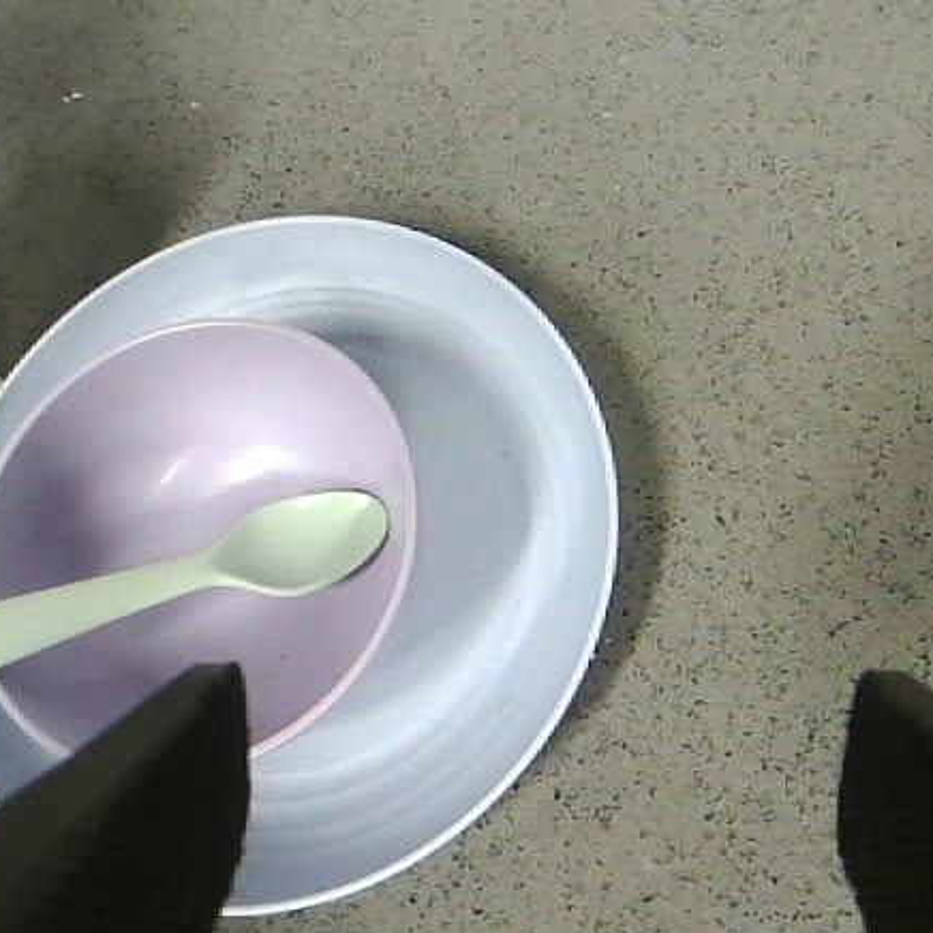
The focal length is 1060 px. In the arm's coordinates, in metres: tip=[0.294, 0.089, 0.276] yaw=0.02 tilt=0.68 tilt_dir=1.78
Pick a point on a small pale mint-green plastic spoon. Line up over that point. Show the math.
Small pale mint-green plastic spoon: pixel (289, 546)
Where the gripper would land: (648, 774)
Error right in the picture ~ -0.111 m
Error up in the picture ~ 0.067 m
Picture right, in the arm's axes = (cos(yaw), sin(yaw)) = (cos(0.02), sin(0.02)) = (1.000, 0.020)
Picture up, in the arm's axes = (-sin(yaw), cos(yaw)) = (-0.020, 1.000)
Move = error right * picture right + error up * picture up = -0.111 * (1.000, 0.020) + 0.067 * (-0.020, 1.000) = (-0.112, 0.065) m
Target = tip + move = (0.294, 0.089) + (-0.112, 0.065) = (0.182, 0.154) m
Length of the move = sqrt((-0.112)**2 + 0.065**2) = 0.129 m
Lined up to begin with (within 0.02 m)? 0.129 >= 0.02, so no
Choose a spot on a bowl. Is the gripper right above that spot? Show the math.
Bowl: pixel (200, 422)
Where the gripper would land: (648, 774)
Error right in the picture ~ -0.147 m
Error up in the picture ~ 0.110 m
Picture right, in the arm's axes = (cos(yaw), sin(yaw)) = (cos(0.02), sin(0.02)) = (1.000, 0.020)
Picture up, in the arm's axes = (-sin(yaw), cos(yaw)) = (-0.020, 1.000)
Move = error right * picture right + error up * picture up = -0.147 * (1.000, 0.020) + 0.110 * (-0.020, 1.000) = (-0.149, 0.107) m
Target = tip + move = (0.294, 0.089) + (-0.149, 0.107) = (0.145, 0.196) m
Length of the move = sqrt((-0.149)**2 + 0.107**2) = 0.183 m
Lined up (within 0.02 m)? 0.183 >= 0.02, so no
